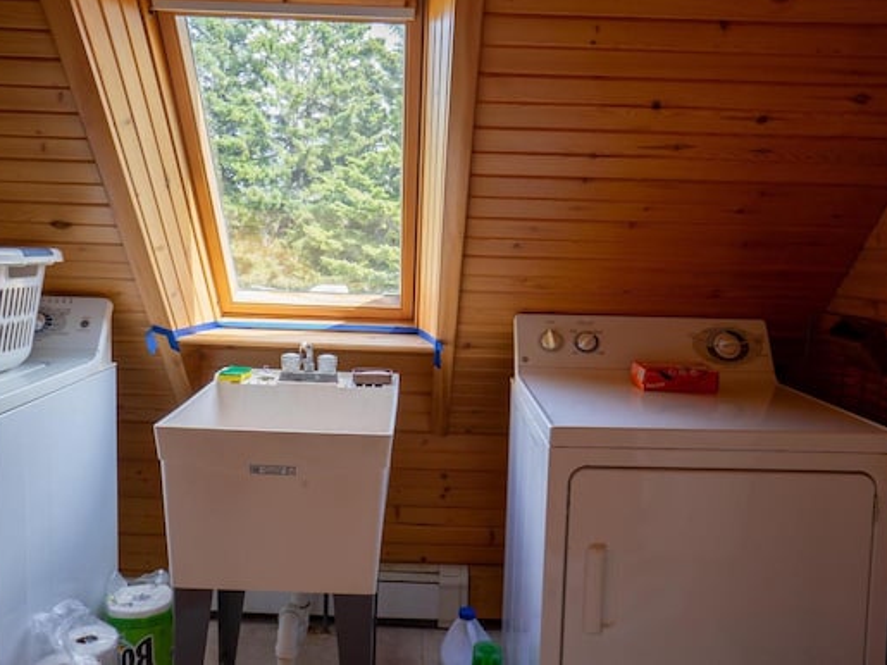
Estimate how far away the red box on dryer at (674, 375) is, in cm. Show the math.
Edge pixels: (629, 375), (719, 380)
Actual size: about 24.6 cm
Apparent size = sqrt((719 - 629)^2 + (380 - 375)^2) = 90 px
Focal length: about 660 px
Distance = focal length * actual size / apparent size = 660 * 24.6 / 90 = 180.4 cm
